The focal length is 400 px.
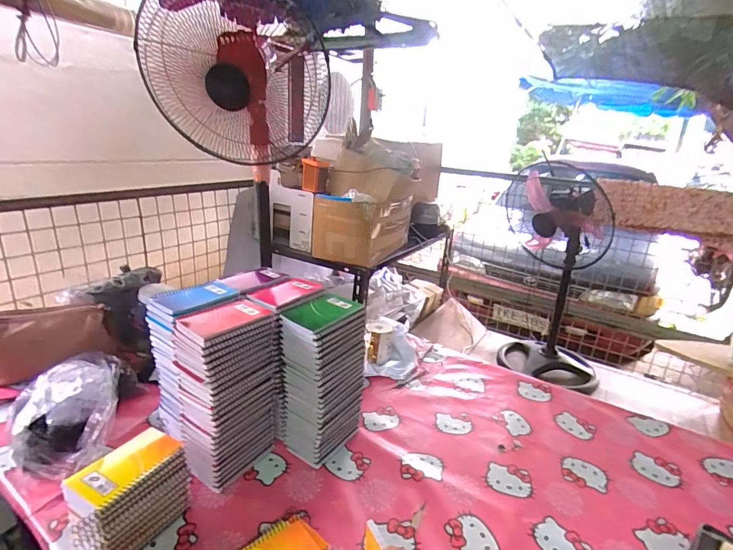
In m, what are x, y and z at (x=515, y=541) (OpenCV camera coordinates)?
(0.231, 0.413, 0.621)

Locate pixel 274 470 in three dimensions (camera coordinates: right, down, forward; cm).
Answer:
(-16.7, 35.3, 72.5)

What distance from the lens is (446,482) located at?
72.0cm

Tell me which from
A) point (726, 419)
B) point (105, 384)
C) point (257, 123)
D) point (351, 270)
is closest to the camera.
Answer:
point (105, 384)

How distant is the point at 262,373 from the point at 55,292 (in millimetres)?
674

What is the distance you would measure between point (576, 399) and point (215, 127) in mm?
1089

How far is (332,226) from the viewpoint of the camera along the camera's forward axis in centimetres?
127.8

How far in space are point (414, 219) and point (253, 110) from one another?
897 mm

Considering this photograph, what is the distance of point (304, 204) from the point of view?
138.6 cm

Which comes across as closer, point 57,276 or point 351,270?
point 57,276

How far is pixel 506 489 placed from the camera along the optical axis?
710 mm

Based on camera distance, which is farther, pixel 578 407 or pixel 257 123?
pixel 257 123

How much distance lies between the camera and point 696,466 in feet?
2.551

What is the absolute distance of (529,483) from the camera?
2.382 ft

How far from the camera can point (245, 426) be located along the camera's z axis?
2.268 ft

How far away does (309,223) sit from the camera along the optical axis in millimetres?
1391

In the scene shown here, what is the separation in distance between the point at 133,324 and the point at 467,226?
1.596 metres

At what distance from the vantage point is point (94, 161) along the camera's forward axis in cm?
211.6

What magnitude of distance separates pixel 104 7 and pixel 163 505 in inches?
82.06

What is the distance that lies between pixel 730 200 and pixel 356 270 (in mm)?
1315

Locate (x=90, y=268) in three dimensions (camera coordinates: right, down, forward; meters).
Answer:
(-0.729, -0.017, 1.058)

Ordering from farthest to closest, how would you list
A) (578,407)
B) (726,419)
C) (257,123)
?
(726,419), (257,123), (578,407)

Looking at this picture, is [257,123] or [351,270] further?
[351,270]
